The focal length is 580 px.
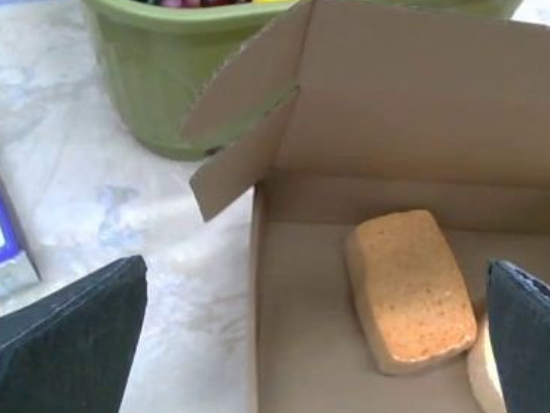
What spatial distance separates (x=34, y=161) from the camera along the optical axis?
0.472 metres

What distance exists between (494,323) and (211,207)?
0.211m

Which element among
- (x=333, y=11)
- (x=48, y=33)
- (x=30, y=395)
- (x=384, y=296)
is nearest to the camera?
(x=30, y=395)

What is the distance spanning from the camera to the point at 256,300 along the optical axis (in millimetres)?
389

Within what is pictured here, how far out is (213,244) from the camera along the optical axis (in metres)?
0.443

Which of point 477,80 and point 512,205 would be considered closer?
point 477,80

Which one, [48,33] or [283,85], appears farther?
[48,33]

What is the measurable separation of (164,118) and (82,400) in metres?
0.325

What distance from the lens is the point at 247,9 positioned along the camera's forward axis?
1.115 ft

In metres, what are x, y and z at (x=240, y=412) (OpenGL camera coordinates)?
(-0.021, -0.130, -0.379)

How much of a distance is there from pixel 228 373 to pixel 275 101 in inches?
8.65

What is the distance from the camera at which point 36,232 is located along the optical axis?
439mm

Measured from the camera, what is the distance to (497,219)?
1.461 ft

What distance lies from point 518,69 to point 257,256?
0.232 metres

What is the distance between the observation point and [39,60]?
0.531 meters

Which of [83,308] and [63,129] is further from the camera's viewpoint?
[63,129]

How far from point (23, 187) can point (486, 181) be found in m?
0.341

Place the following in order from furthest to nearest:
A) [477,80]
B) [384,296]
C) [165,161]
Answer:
[165,161] → [384,296] → [477,80]

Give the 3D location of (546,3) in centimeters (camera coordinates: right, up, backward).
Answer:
(32.7, 24.5, -65.4)

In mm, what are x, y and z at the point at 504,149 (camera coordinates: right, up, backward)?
(124, 31, -299)

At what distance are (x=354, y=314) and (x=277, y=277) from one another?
0.063 meters

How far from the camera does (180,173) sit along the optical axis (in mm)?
476

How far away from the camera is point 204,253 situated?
439mm
